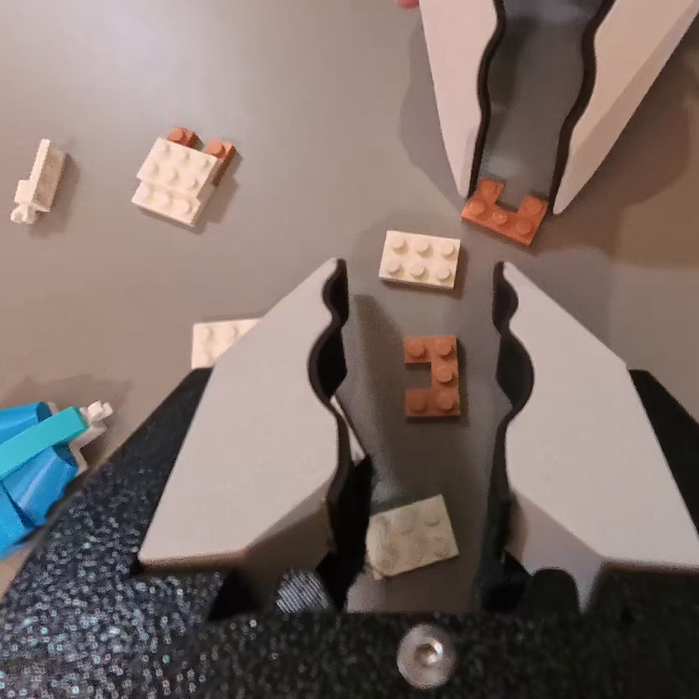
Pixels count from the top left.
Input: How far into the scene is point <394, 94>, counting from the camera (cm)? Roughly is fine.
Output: About 17 cm from the camera.
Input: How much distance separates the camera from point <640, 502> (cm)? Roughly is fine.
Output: 7 cm, roughly.
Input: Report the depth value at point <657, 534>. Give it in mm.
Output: Looks like 61 mm.
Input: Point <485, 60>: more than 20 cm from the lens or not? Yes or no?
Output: No
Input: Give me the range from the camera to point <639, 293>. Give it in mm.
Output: I'd say 138 mm.
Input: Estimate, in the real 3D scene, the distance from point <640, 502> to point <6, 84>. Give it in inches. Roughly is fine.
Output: approx 10 in
